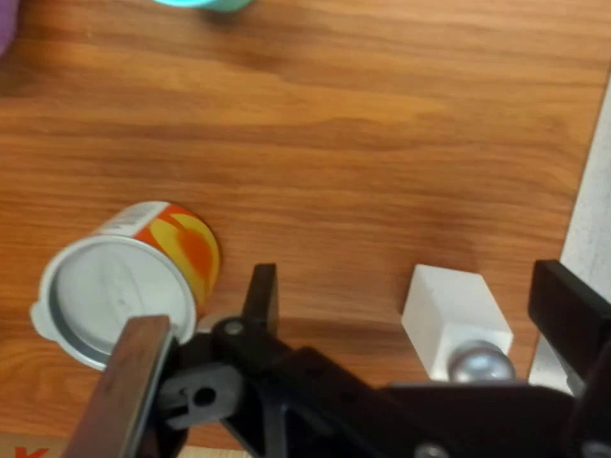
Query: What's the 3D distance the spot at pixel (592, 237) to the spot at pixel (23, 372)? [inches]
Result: about 43 in
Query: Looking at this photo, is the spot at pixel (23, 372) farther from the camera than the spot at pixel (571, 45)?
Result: yes
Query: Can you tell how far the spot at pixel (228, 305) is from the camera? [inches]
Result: about 10 in
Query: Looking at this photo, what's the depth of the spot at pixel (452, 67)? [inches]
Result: about 8 in
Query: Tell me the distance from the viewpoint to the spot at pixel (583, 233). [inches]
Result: about 40 in
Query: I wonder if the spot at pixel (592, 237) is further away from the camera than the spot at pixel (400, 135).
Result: yes
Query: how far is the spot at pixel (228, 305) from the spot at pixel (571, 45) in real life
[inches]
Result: about 8 in
